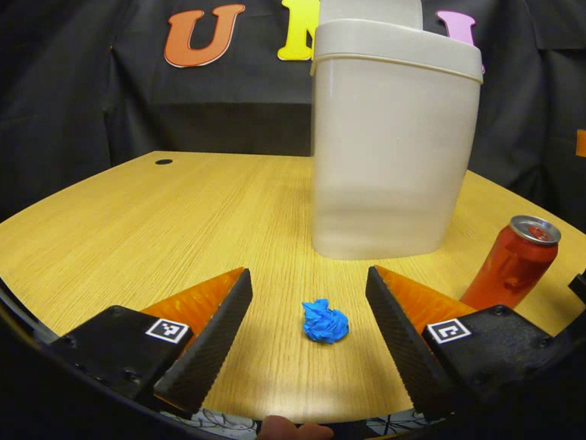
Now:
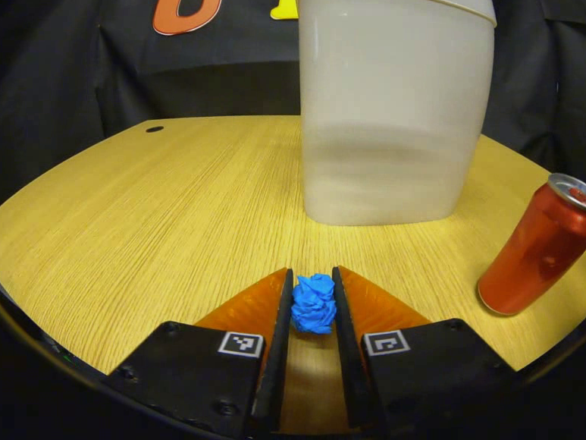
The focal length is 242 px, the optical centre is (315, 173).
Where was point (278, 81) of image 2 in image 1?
[285, 123]
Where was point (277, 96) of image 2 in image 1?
[283, 138]
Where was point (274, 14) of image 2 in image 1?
[281, 55]
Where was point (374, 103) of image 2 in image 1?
[374, 163]
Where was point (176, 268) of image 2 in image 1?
hidden
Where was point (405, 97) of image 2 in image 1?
[399, 157]
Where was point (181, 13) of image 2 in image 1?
[192, 45]
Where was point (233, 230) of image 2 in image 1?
[253, 263]
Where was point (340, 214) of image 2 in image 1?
[343, 250]
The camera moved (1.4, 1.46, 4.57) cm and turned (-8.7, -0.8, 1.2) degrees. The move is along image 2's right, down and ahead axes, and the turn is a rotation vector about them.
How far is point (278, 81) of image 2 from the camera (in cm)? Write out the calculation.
In image 1: (285, 123)
Lens distortion: too large to triangulate
Depth by eye ≈ 62.7 cm
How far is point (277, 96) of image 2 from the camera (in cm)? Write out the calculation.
In image 1: (283, 138)
Lens distortion: too large to triangulate
Depth by eye ≈ 64.9 cm
